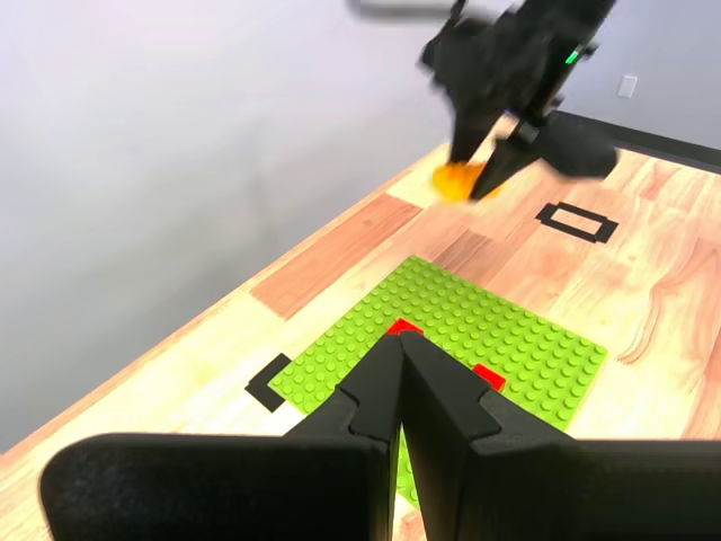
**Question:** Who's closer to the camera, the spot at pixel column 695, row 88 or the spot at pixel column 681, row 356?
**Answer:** The spot at pixel column 681, row 356.

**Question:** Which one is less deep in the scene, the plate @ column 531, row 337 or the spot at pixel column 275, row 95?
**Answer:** The plate @ column 531, row 337.

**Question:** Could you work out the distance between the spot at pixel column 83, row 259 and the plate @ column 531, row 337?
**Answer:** 89.5 cm.

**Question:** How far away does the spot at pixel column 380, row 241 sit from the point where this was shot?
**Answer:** 62.4 cm.

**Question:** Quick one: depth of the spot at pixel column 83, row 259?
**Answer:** 93.1 cm.

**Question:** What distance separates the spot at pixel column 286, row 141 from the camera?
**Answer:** 122.2 cm.

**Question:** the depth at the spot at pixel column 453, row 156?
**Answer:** 41.0 cm.

